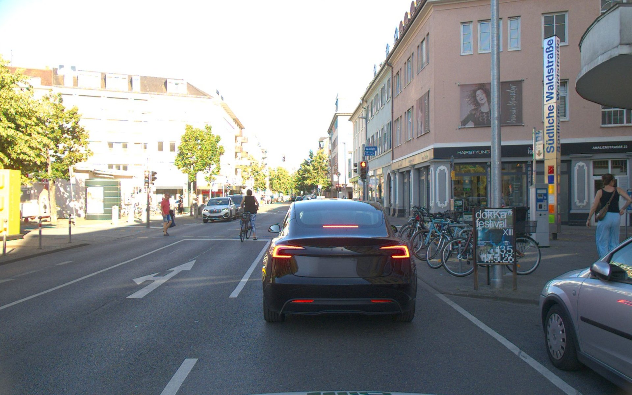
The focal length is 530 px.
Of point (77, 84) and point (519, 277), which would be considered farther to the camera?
point (77, 84)

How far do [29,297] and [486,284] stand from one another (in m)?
7.45

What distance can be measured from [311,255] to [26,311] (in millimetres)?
4305

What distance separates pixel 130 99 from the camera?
79.7 m

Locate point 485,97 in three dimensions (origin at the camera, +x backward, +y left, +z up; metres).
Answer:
(-26.68, -8.22, 4.62)

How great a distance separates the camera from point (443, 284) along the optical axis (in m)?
9.10

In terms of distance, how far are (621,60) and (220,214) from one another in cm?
2754

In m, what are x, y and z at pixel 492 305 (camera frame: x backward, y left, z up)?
(-7.52, -2.42, -1.50)

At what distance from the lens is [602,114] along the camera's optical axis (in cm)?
2507

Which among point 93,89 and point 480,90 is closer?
point 480,90

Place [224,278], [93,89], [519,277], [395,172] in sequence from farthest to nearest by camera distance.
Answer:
[93,89]
[395,172]
[224,278]
[519,277]

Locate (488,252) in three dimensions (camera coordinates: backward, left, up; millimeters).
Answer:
(-8562, -2695, -901)

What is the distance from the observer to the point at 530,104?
85.3ft

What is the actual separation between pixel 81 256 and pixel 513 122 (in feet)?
67.1

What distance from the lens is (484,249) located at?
28.1ft

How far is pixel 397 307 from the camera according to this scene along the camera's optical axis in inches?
228

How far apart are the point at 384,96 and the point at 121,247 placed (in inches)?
1195

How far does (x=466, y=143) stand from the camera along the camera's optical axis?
26839mm

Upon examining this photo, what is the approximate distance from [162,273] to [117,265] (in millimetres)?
2431

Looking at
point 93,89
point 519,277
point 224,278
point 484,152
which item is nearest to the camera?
point 519,277

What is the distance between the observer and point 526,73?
26052 millimetres

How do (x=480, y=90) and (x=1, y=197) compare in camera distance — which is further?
(x=480, y=90)

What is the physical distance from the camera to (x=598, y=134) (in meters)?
25.0
